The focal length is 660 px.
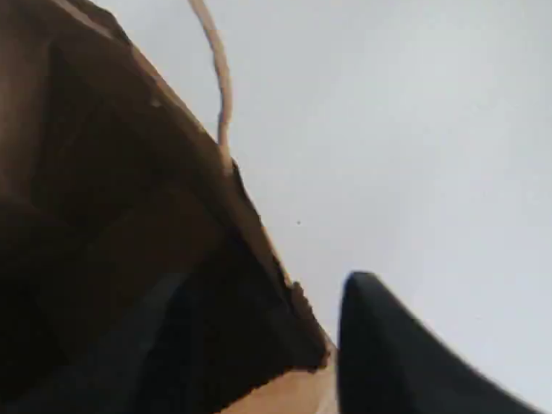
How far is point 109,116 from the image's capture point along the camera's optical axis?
36.8 centimetres

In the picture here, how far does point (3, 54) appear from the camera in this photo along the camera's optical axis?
276mm

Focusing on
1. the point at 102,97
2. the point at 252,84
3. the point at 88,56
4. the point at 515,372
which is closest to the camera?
the point at 88,56

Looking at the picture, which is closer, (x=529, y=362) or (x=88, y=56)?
(x=88, y=56)

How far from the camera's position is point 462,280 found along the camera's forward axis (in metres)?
0.43

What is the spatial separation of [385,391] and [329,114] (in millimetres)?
406

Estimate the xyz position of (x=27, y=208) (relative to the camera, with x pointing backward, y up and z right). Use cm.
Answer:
(-36.5, 0.0, -13.7)

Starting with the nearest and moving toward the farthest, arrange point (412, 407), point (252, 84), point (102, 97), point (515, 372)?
1. point (412, 407)
2. point (102, 97)
3. point (515, 372)
4. point (252, 84)

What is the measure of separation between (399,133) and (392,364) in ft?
1.30

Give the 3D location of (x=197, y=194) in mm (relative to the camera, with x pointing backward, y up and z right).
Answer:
(-465, 9, -56)

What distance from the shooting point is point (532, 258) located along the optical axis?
427mm

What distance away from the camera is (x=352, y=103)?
47.3 cm

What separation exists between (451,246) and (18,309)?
0.923ft

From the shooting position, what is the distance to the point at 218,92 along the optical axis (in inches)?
19.41

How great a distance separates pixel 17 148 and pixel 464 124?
29.2cm

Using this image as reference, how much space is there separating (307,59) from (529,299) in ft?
0.74

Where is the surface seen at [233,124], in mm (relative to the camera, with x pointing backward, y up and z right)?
(-483, 61, -32)

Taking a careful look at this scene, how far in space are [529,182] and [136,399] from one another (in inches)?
16.12

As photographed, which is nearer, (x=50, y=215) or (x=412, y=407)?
(x=412, y=407)

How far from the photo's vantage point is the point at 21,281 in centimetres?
43.9

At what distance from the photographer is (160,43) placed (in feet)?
1.68

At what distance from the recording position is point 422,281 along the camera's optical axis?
1.422 ft
